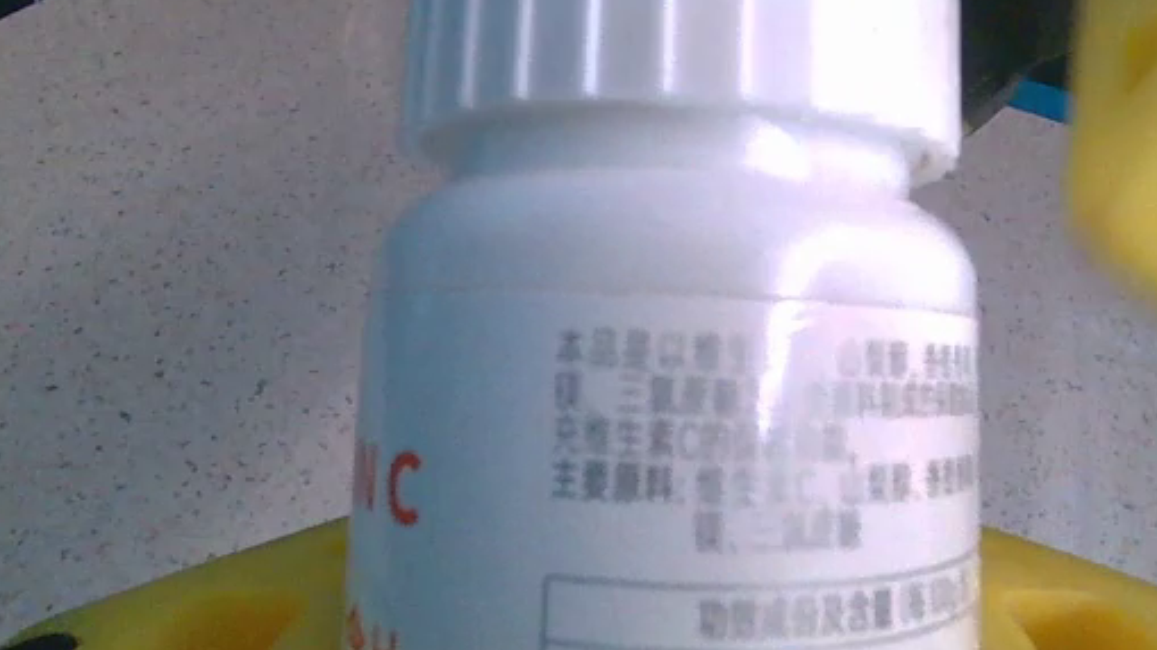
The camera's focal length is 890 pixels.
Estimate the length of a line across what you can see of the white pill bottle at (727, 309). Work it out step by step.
Physical span ≈ 3.9 cm
Edge pixels: (371, 309), (974, 309)
Apparent span = 974 − 371 = 603 px
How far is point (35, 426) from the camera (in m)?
0.314
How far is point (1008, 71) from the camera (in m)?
0.163
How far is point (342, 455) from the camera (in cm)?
32.4
